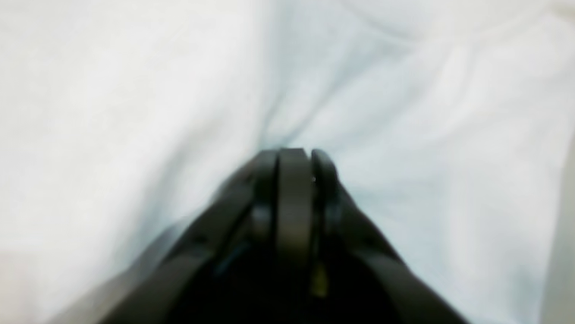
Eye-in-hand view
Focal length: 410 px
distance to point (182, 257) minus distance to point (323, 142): -5.2 cm
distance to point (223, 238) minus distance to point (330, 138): -4.6 cm
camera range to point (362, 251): 8.3 cm
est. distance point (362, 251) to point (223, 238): 2.9 cm
